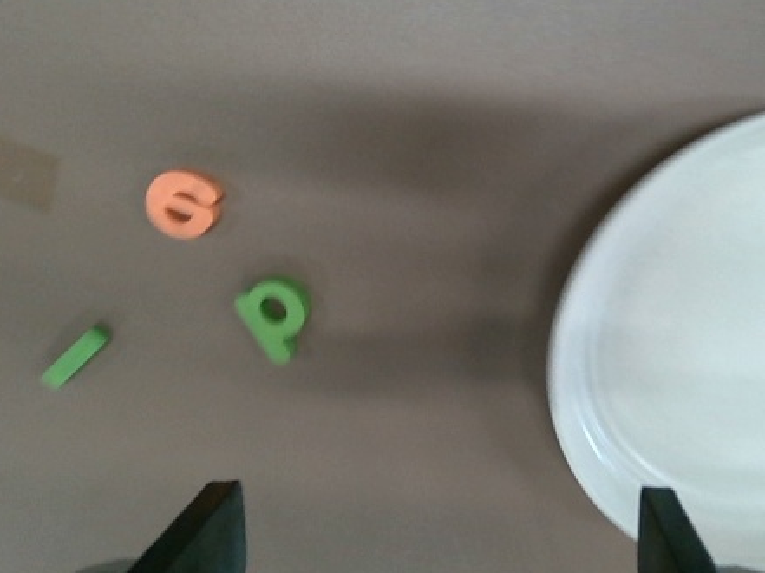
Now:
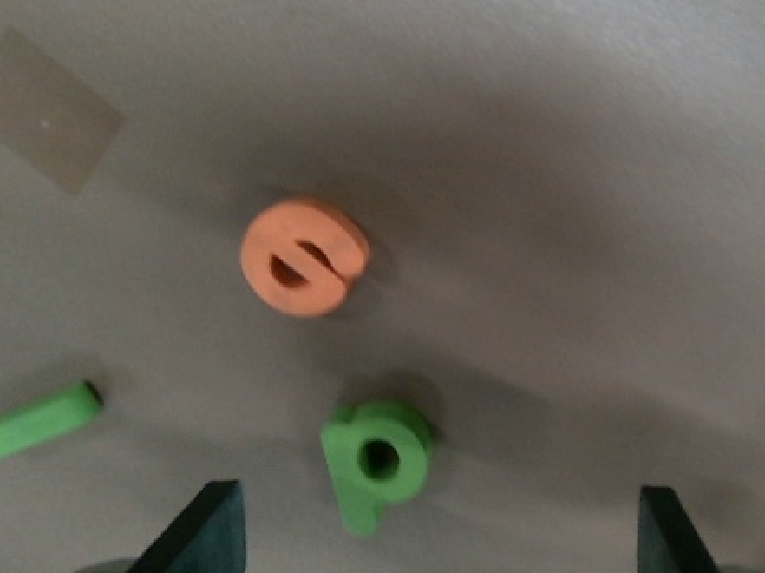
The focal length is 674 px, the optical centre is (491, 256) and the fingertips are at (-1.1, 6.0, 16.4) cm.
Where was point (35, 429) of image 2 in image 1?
[75, 361]
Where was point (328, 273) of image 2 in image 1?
[199, 207]
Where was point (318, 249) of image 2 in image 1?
[188, 195]
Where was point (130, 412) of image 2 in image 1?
[127, 333]
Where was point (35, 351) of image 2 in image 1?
[61, 315]
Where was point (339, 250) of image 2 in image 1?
[200, 192]
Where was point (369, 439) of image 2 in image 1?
[263, 299]
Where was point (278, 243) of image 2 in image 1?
[164, 200]
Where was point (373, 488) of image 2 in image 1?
[277, 329]
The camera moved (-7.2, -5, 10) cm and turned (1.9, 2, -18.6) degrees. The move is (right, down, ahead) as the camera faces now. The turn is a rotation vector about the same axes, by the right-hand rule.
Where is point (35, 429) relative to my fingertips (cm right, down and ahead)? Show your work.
Match in image 1: (75, 361)
Lens distortion: small
Without the rotation = (75, 361) rotated by (-1.9, -2, 18.6) degrees = (25, 240)
Parallax in y = 240 - 429 = -189 px
Pixels from centre = 240 - 256 = -16 px
Depth = (focal length * move down - pixels from centre * move ahead) / parallax = (674 * (-5) - (-16) * 10) / (-189) = (-3370 - (-160)) / (-189) = -3210 / (-189) = 17.0 cm
Right of the camera ~ -11.7 cm
Down from the camera ~ 4.4 cm
From the fingertips = (right, down, depth) - fingertips = (-11.7, 4.4, 17.0) - (-1.1, 6.0, 16.4) = (-10.6, -1.6, 0.6) cm
Is that point where the fingertips would close? no
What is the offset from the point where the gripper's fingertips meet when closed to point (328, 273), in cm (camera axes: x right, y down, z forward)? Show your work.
Match in image 1: (199, 207)
Lens distortion: small
Without the rotation = (199, 207) rotated by (-1.9, -2, 18.6) degrees = (200, 133)
Parallax in y = 133 - 273 = -140 px
Pixels from centre = 133 - 256 = -123 px
Depth = (focal length * move down - pixels from centre * move ahead) / parallax = (674 * (-5) - (-123) * 10) / (-140) = (-3370 - (-1230)) / (-140) = -2140 / (-140) = 15.3 cm
Right of the camera = (x - centre x) * depth / focal length = (328 - 491) * 15.3 / 674 = -3.7 cm
Down from the camera = (y - centre y) * depth / focal length = (273 - 256) * 15.3 / 674 = 0.4 cm
From the fingertips = (right, down, depth) - fingertips = (-3.7, 0.4, 15.3) - (-1.1, 6.0, 16.4) = (-2.6, -5.6, -1.1) cm
Is that point where the fingertips would close? no
